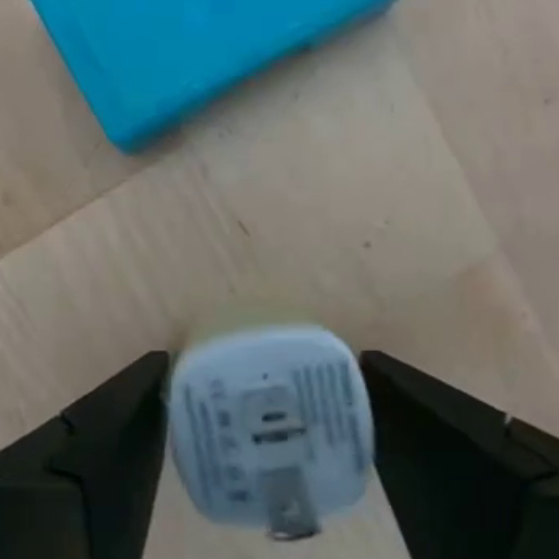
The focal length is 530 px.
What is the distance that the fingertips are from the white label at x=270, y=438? 1.3 inches away.
